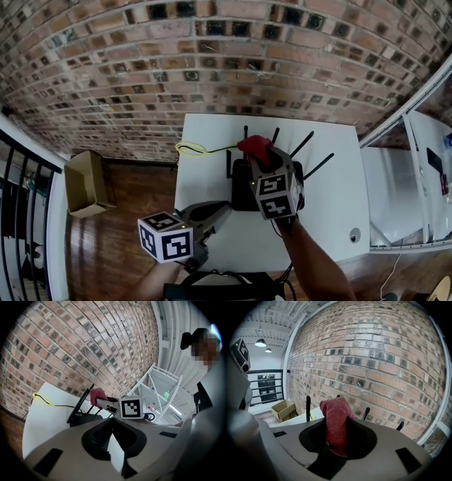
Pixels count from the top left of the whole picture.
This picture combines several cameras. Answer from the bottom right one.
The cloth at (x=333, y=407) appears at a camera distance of 9 cm.
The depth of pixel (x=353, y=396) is 33 cm.
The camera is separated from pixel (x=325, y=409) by 10 cm.
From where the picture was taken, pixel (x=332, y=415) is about 8 cm away.
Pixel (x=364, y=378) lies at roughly 29 cm from the camera.
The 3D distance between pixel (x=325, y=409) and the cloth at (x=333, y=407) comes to 2 cm.
